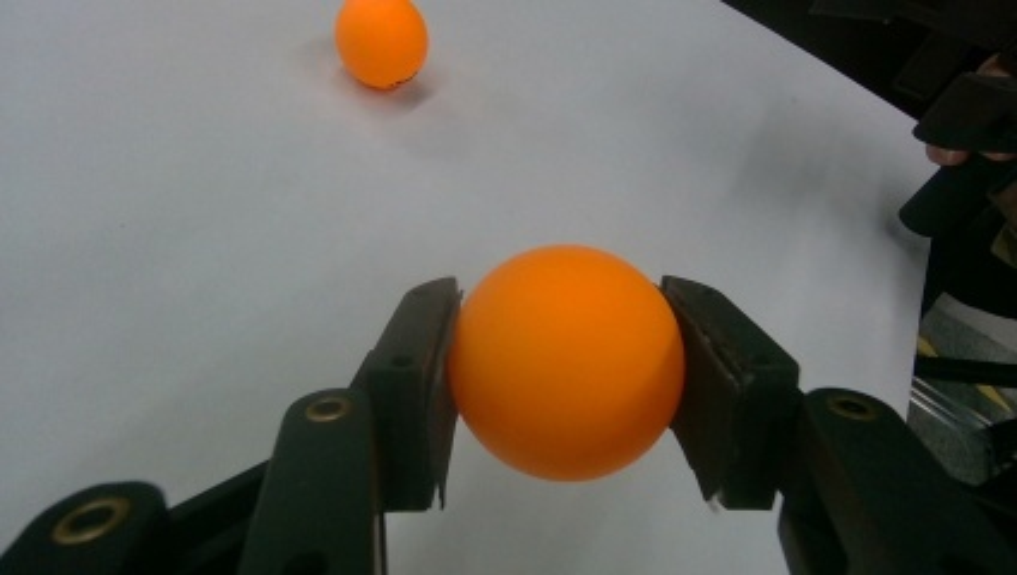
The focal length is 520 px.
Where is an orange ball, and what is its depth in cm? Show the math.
Position in the image: (380, 25)
Endpoints: (337, 44), (428, 44)
Span in the image = 428 − 337 = 91 px
True span ≈ 3.8 cm
Distance from the camera = focal length × true span ÷ span in the image = 520 × 3.8 ÷ 91 = 21.7 cm
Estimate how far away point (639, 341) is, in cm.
7.1
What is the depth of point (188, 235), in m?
0.174
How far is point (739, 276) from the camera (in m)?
0.241
